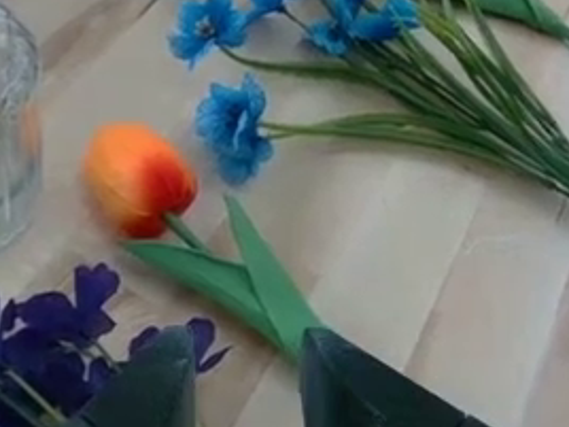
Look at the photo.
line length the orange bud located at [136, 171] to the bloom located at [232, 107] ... 2 inches.
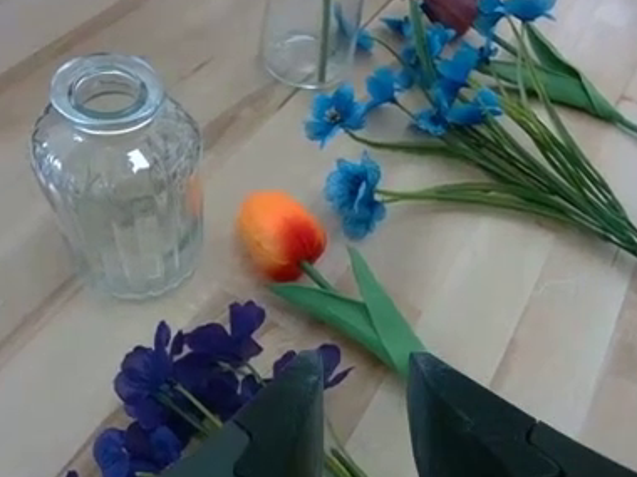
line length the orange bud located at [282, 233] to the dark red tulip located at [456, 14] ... 9 inches.
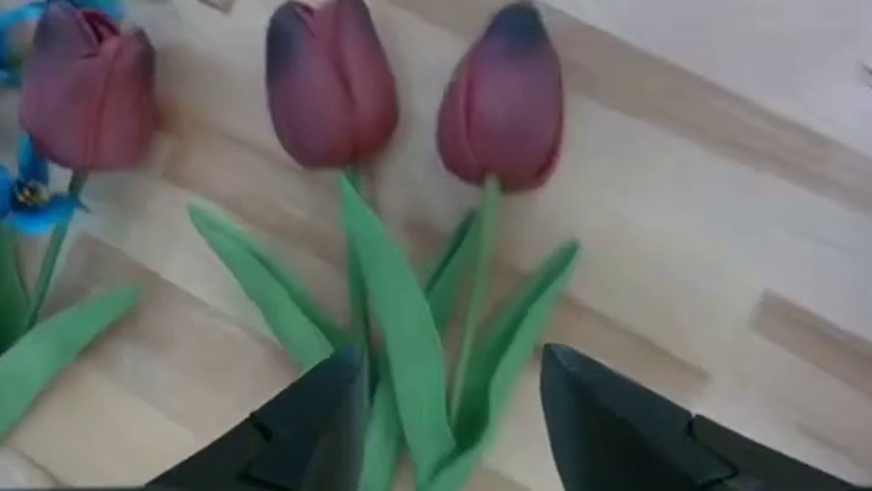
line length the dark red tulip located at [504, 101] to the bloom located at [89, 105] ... 5 inches.
